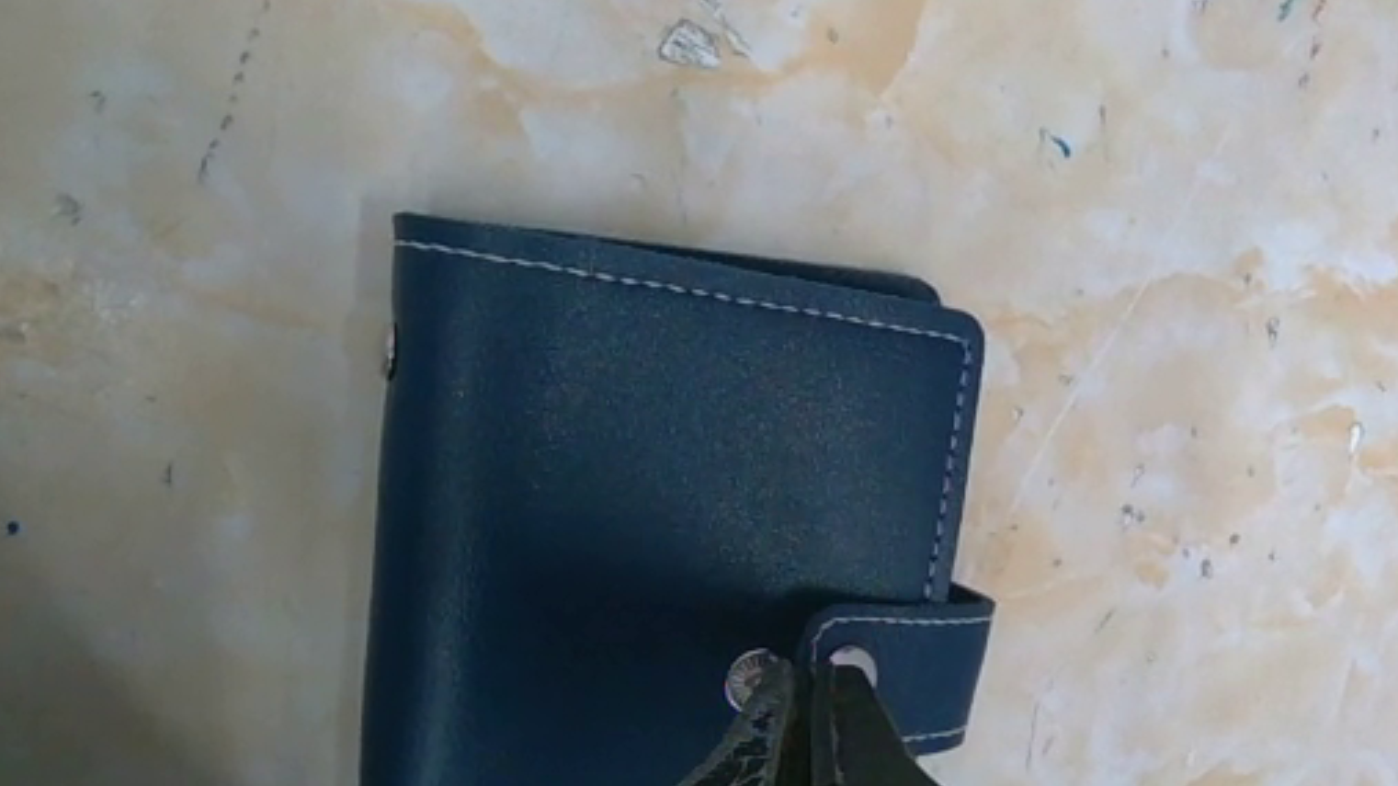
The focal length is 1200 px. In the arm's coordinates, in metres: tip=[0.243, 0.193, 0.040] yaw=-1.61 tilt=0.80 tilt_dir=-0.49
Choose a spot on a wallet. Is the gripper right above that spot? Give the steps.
Wallet: at (674, 448)
Spot straight below the gripper: (781, 656)
Offset right in the picture ~ -0.014 m
Offset up in the picture ~ 0.028 m
Picture right, in the arm's axes = (cos(yaw), sin(yaw)) = (cos(-1.61), sin(-1.61)) = (-0.039, -0.999)
Picture up, in the arm's axes = (-sin(yaw), cos(yaw)) = (0.999, -0.039)
Move = offset right * picture right + offset up * picture up = -0.014 * (-0.039, -0.999) + 0.028 * (0.999, -0.039) = (0.029, 0.013) m
New position = tip + move = (0.243, 0.193) + (0.029, 0.013) = (0.272, 0.206) m
Distance to move = sqrt(0.029**2 + 0.013**2) = 0.032 m
Lined up (within 0.02 m)? 0.032 >= 0.02, so no
